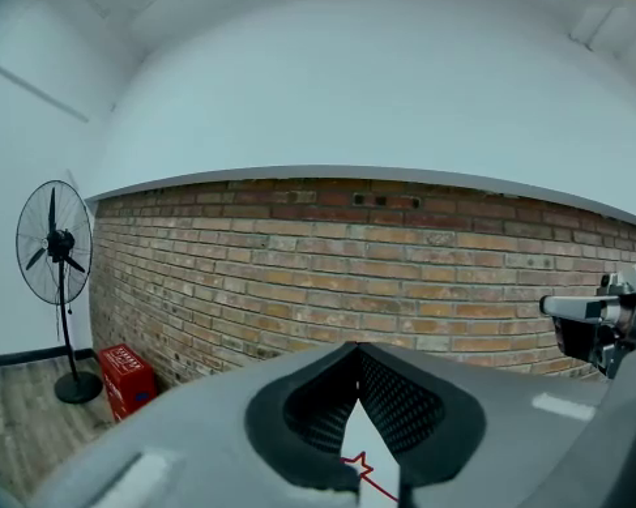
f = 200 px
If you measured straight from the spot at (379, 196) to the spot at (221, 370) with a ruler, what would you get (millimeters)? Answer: Roughly 949mm
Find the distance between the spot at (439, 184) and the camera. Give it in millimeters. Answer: Roughly 573mm
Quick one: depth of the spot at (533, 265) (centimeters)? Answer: Roughly 44.7cm
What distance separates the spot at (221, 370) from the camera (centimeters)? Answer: Roughly 76.2cm
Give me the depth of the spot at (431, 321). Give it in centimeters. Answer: Roughly 54.9cm
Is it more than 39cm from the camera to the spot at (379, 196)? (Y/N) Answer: Y
